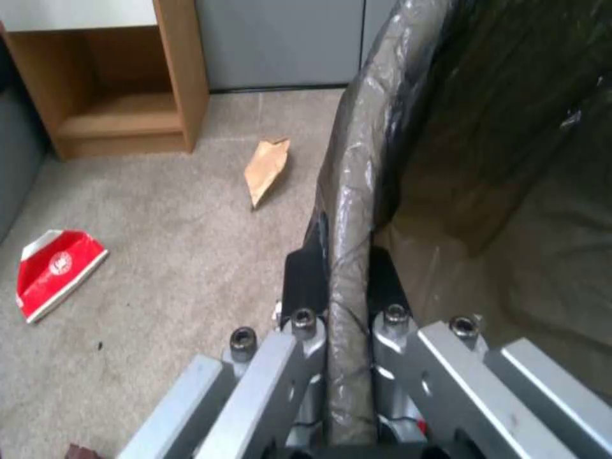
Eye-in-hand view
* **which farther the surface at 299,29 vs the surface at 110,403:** surface at 299,29
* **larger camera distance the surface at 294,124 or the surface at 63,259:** surface at 294,124
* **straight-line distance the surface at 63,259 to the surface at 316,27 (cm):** 89.3
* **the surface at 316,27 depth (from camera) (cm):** 107.2
